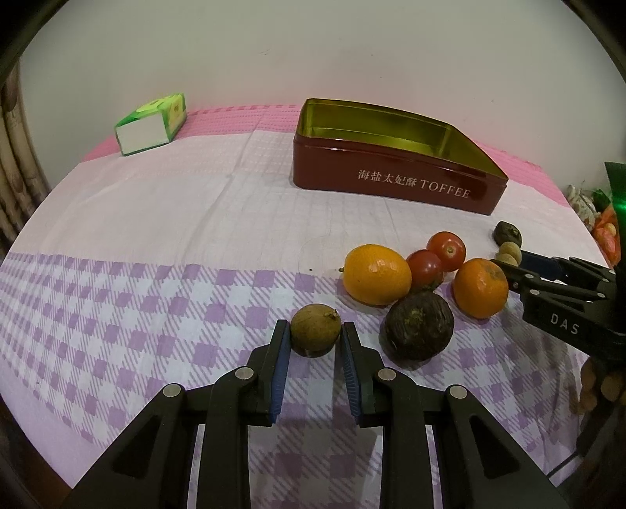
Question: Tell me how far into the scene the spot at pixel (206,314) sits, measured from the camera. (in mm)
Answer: That's 128 millimetres.

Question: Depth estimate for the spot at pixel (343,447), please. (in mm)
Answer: About 89 millimetres from the camera.

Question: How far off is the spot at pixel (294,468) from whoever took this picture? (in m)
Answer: The depth is 0.081 metres.

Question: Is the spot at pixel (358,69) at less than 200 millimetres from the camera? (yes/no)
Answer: No.

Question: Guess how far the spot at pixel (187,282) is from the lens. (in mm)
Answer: Depth: 141 millimetres.

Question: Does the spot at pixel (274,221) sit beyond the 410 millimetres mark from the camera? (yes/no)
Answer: No.

